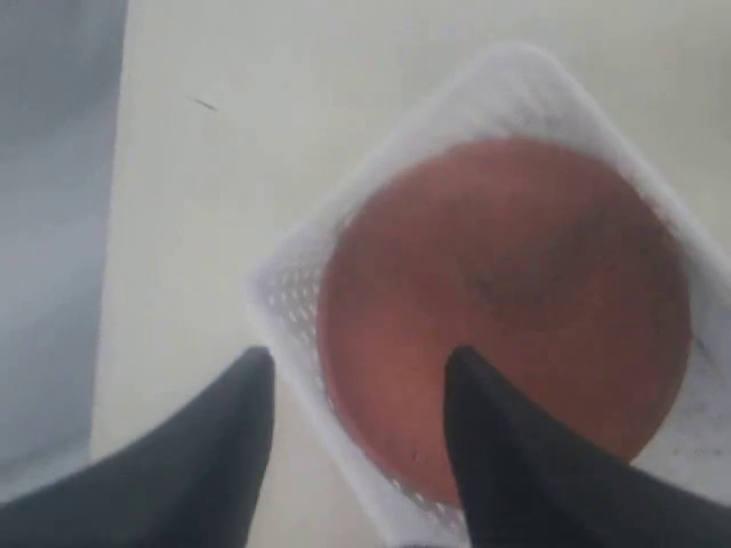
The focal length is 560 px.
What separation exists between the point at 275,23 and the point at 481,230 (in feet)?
0.578

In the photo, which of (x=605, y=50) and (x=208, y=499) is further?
(x=605, y=50)

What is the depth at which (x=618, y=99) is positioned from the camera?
239 mm

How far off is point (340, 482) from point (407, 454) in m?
0.110

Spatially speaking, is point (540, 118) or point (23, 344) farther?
point (23, 344)

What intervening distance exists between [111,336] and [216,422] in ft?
1.144

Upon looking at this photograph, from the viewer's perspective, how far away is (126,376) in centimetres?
39.0

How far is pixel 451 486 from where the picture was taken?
219mm

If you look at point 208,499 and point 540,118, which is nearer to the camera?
point 208,499

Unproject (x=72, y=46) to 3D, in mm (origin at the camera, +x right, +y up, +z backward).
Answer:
(-201, 140, -392)

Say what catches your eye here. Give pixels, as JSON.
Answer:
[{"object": "basket wall", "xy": [291, 297]}]

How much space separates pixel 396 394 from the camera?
0.729ft

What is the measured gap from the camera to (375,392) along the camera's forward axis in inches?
8.75

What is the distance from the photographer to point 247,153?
329 millimetres

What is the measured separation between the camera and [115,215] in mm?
382

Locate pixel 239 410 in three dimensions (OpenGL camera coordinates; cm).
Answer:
(-2.0, -2.5, -8.9)

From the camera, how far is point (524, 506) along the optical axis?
2.80 inches

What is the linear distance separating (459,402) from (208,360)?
27.7 centimetres
